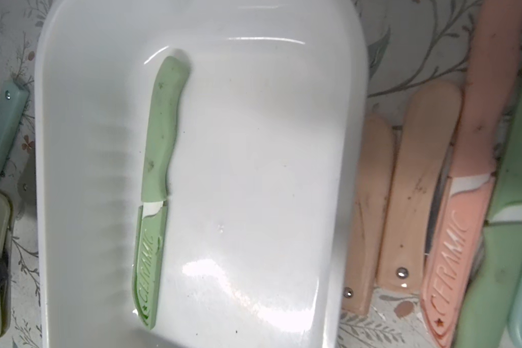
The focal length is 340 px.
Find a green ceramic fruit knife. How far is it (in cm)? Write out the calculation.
Pixel: (172, 75)
Endpoints: (138, 315), (174, 57)
Size in pixels = sqrt((174 - 138)^2 + (315 - 57)^2) = 260 px
Actual size: about 16.6 cm
Depth = focal length * actual size / size in pixels = 340 * 16.6 / 260 = 21.7 cm
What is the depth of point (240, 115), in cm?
20.4
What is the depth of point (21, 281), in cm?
30.3
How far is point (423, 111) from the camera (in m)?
0.161
